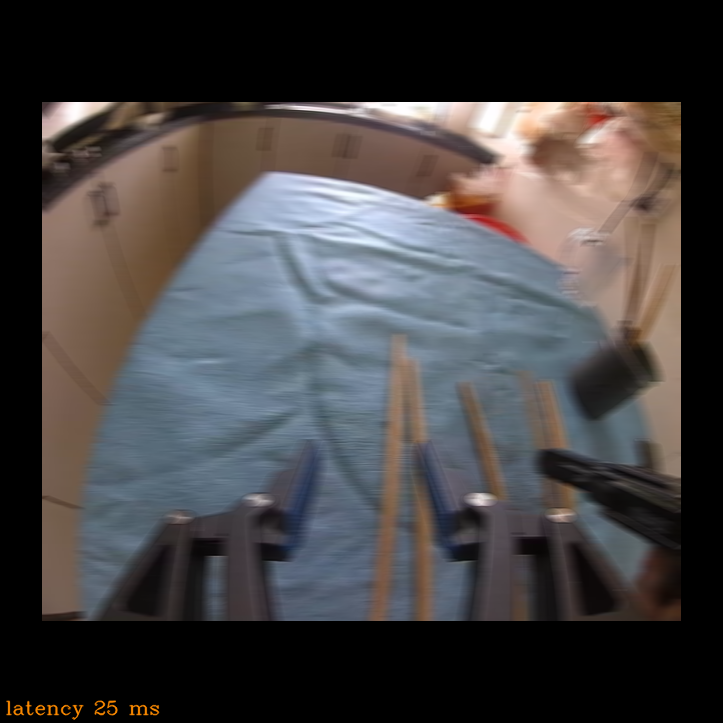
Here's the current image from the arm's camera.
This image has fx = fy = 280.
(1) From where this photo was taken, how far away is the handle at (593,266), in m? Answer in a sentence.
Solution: Seen from the camera, the handle at (593,266) lies at a depth of 0.367m.
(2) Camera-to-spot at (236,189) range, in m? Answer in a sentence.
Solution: The photo places the spot at (236,189) at a depth of 1.153m.
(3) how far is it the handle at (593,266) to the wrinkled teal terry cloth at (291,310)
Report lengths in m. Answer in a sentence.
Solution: The wrinkled teal terry cloth at (291,310) lies at a distance from the handle at (593,266) of about 0.538m.
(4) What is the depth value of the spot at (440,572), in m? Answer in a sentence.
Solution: The distance from the camera to the spot at (440,572) comes out to 0.127m.
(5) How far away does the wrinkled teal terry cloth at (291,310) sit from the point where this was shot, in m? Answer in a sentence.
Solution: From the lens, the wrinkled teal terry cloth at (291,310) is about 0.215m away.
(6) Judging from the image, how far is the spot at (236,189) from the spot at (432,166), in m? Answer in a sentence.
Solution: The vector from the spot at (236,189) to the spot at (432,166) has a length of 0.999m.
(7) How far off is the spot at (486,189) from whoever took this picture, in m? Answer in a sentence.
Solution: The distance from the camera to the spot at (486,189) comes out to 0.940m.
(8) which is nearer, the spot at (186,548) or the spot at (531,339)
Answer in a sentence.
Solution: Between the spot at (186,548) and the spot at (531,339), the one more in the foreground is the spot at (186,548).
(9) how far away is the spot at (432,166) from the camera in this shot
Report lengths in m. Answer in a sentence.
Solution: The spot at (432,166) appears at a camera distance of 1.074m.
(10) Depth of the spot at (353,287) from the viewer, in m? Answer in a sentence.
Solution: The camera is separated from the spot at (353,287) by 0.248m.
